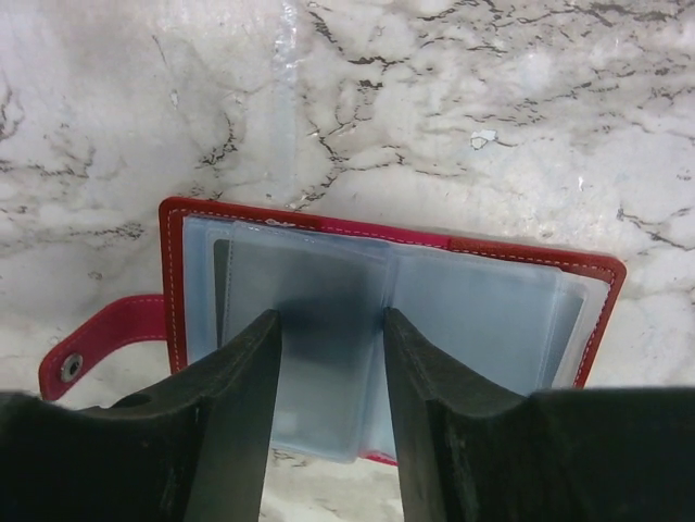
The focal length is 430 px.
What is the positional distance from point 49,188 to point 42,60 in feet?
0.145

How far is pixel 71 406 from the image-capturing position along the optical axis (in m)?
0.201

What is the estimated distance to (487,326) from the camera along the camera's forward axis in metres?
0.143

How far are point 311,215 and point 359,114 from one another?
0.037 metres

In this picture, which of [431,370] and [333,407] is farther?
[333,407]

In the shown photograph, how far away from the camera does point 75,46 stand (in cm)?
13.5

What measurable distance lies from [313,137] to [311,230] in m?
0.031

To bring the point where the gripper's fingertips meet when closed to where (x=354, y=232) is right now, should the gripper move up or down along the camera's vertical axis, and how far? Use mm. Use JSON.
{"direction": "up", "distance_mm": 30}

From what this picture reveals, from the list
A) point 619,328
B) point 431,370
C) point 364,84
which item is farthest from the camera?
point 619,328

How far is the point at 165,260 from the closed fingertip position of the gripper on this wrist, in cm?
6.6

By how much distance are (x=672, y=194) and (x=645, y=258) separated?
0.070 ft

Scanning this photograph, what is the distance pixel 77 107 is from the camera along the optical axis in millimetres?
143

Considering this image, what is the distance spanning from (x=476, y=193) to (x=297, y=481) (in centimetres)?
15.6

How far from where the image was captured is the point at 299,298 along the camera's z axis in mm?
148

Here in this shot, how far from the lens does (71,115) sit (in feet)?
0.473

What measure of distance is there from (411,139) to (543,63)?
0.138ft

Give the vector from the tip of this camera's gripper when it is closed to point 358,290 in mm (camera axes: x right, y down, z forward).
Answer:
(9, -10, -4)

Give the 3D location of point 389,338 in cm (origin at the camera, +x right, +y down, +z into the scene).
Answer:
(1.2, 2.2, 12.6)

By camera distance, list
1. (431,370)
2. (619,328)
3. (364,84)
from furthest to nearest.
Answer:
(619,328)
(364,84)
(431,370)

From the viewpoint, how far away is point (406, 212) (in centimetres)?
14.2

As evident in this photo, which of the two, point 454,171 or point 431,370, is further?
point 454,171

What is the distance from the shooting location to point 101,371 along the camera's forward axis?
0.190 metres

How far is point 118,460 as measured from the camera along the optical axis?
0.154 feet

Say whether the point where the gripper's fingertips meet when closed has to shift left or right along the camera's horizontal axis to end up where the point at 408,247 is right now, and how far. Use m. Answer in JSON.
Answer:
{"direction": "right", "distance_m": 0.026}

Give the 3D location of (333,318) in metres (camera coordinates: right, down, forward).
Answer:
(-0.006, 0.019, 0.150)

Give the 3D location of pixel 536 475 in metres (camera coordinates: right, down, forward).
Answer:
(0.015, 0.017, 0.035)

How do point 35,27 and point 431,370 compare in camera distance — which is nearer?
point 431,370
